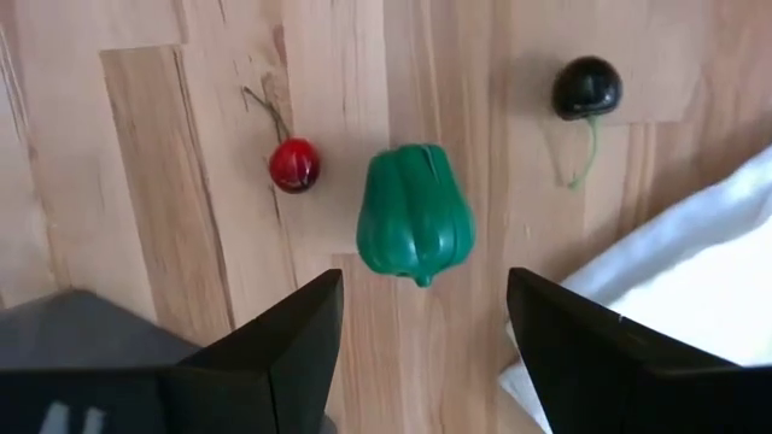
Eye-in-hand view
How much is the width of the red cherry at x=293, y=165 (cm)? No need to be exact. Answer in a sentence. To fit around the red cherry at x=293, y=165, the fingers should spread 2 cm.
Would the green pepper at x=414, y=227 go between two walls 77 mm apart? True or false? true
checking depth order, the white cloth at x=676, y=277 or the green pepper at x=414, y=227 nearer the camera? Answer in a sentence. Between the green pepper at x=414, y=227 and the white cloth at x=676, y=277, the nearer to the camera turns out to be the green pepper.
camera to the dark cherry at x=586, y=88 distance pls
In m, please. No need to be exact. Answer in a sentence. In this image, the depth of the dark cherry at x=586, y=88 is roughly 0.15 m.
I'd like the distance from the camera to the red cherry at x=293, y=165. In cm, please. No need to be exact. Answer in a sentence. The distance from the camera to the red cherry at x=293, y=165 is 17 cm.
